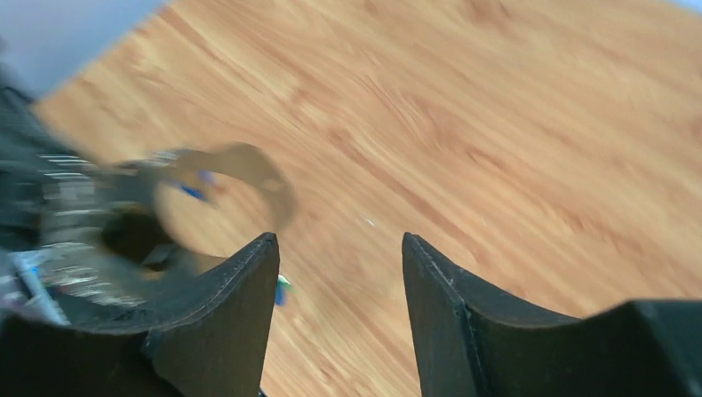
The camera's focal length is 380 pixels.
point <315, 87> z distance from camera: 0.525m.
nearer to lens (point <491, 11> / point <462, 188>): Point <462, 188>.
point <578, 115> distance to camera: 0.467m.
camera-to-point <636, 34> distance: 0.501m.
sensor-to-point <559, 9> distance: 0.528m.
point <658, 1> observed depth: 0.516m.
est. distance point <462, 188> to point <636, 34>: 0.321m.
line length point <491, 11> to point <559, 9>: 0.090m.
